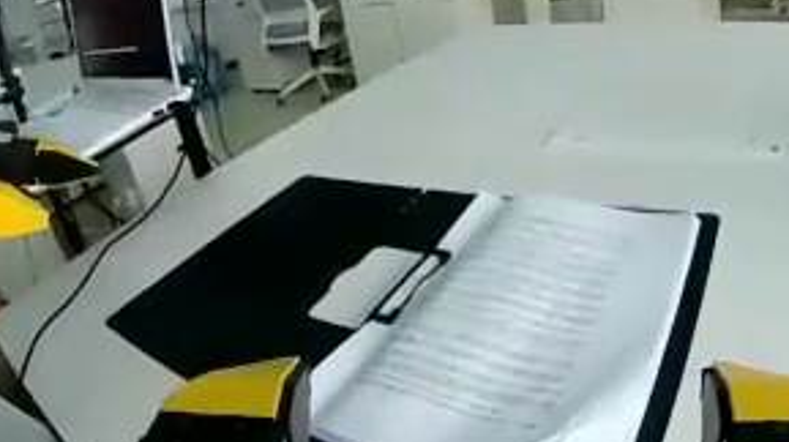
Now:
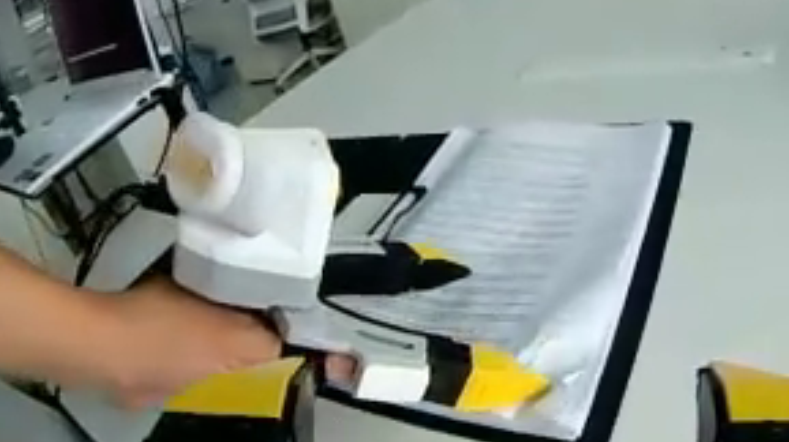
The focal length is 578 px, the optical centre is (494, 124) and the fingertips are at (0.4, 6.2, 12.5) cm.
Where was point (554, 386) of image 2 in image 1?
out of view
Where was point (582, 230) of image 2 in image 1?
[609, 319]
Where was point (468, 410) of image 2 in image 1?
out of view
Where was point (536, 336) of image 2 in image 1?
[562, 425]
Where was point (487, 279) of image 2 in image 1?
[512, 358]
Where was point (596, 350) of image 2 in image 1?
out of view
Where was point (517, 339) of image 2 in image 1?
[542, 426]
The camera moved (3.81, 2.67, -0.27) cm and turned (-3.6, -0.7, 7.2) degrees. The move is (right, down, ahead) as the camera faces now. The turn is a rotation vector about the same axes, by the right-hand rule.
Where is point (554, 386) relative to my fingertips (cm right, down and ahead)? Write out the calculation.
Same point in image 1: out of view, so can't triangulate
Depth by eye ≈ 26.4 cm
Right of the camera ≈ 2.9 cm
Down from the camera ≈ 13.0 cm
Offset = (right, down, depth) - fingertips = (2.9, 13.0, 26.4) - (0.4, 6.2, 12.5) = (2.5, 6.8, 13.9) cm
If I closed now, would that point be between the fingertips? no
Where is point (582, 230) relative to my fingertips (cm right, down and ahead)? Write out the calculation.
Same point in image 1: (609, 319)
Lens distortion: too large to triangulate
Depth by eye ≈ 37.9 cm
Right of the camera ≈ 5.9 cm
Down from the camera ≈ 7.1 cm
Offset = (right, down, depth) - fingertips = (5.9, 7.1, 37.9) - (0.4, 6.2, 12.5) = (5.5, 0.9, 25.4) cm
If I closed now, would that point be between the fingertips? no
